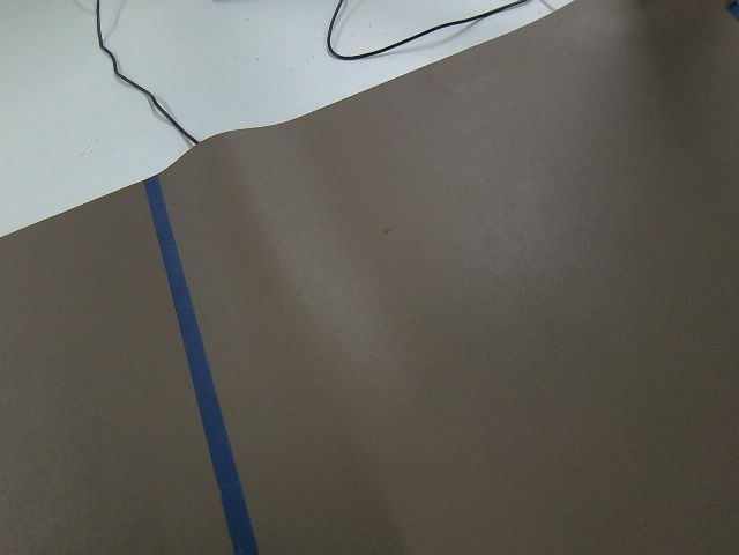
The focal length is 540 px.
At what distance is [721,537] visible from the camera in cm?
20.6

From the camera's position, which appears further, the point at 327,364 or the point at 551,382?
the point at 327,364

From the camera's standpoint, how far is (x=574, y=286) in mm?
271

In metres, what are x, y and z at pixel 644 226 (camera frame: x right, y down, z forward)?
(0.145, -0.029, 0.283)

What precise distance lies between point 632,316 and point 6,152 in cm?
61.3

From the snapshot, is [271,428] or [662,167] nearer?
[271,428]

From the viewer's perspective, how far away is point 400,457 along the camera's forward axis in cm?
24.0

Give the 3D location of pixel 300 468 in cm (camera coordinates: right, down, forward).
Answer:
(-3.1, 8.5, 24.4)

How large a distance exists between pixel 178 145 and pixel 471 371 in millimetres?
404

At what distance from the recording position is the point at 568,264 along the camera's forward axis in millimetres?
278

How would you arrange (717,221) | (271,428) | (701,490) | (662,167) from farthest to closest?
(662,167), (717,221), (271,428), (701,490)

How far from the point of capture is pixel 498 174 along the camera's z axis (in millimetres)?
316

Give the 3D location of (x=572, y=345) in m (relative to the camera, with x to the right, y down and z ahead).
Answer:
(0.096, 0.031, 0.255)

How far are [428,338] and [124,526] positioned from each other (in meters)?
0.17

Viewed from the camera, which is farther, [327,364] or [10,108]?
[10,108]

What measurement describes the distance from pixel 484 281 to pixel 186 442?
0.17m

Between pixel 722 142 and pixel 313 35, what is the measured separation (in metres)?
0.43

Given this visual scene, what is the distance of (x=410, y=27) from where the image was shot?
1.881ft

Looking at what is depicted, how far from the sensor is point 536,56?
1.190 ft

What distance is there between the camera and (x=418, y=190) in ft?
1.04

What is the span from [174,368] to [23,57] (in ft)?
1.92

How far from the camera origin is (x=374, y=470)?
239 mm

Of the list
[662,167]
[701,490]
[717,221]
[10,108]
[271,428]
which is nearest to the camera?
[701,490]
